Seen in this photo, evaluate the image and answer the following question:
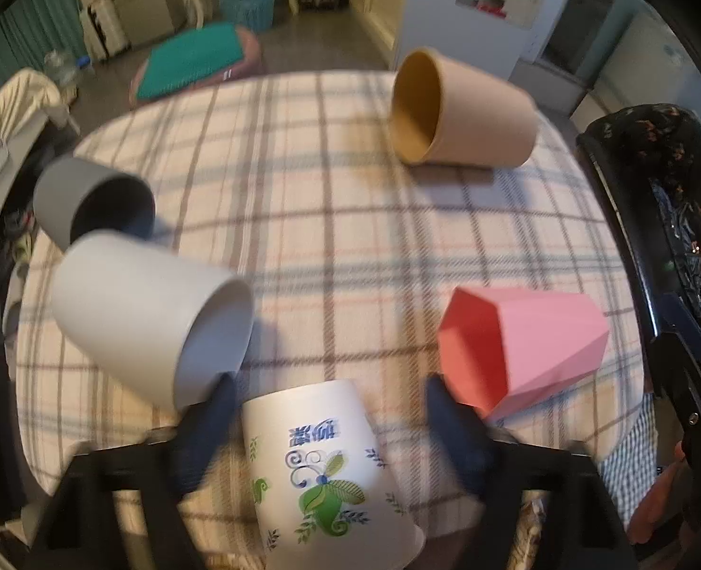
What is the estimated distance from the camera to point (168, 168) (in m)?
0.193

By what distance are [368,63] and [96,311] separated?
1.515 m

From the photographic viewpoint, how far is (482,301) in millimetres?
120

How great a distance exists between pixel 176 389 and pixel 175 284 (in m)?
0.038

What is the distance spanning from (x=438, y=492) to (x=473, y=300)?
11.1 cm

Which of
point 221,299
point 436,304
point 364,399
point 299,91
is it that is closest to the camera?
point 221,299

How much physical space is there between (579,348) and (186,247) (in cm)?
23.6

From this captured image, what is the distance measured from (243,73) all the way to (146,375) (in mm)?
451

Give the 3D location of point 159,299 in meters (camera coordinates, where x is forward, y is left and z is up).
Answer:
(0.089, 0.068, -0.005)

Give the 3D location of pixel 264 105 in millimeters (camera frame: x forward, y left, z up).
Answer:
(223, 75, 166)

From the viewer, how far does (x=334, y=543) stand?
7.0 centimetres

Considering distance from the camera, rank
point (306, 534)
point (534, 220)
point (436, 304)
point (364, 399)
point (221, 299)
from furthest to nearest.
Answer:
point (534, 220), point (436, 304), point (364, 399), point (221, 299), point (306, 534)

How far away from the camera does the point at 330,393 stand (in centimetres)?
10.4

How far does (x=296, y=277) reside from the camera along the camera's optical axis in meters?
0.170

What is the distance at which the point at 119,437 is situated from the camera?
12.4 cm

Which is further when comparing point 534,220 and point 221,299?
point 534,220

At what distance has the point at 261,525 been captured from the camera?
81 millimetres

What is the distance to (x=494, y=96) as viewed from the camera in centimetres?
14.3

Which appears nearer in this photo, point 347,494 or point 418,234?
point 347,494

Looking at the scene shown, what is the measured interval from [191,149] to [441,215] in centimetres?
20.7

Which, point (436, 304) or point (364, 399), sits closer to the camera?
point (364, 399)

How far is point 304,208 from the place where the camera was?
186 millimetres

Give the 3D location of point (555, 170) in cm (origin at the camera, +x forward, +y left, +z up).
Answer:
(23.0, -21.3, 12.0)
